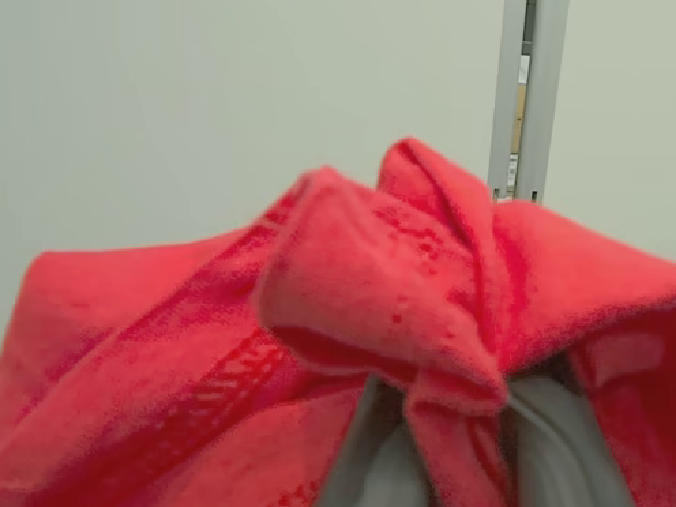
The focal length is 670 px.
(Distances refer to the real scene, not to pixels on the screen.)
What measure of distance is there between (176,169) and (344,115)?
184 mm

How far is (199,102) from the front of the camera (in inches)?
27.64

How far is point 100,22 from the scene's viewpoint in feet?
2.156

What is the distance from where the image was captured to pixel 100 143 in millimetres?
688

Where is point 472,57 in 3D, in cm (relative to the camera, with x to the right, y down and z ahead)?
(15.6, -22.9, 77.0)

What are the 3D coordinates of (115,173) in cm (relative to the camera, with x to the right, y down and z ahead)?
(-21.5, -7.9, 70.0)

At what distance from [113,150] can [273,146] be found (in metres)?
0.154

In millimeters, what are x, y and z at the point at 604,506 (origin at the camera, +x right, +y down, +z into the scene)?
(25, 24, 60)

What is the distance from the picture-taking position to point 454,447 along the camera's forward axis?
72mm

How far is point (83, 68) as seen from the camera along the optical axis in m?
0.666

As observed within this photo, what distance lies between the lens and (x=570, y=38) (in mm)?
795

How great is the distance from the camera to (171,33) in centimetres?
67.6

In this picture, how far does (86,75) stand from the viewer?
0.668 metres

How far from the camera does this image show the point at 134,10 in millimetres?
662

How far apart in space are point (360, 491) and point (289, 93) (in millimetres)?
685
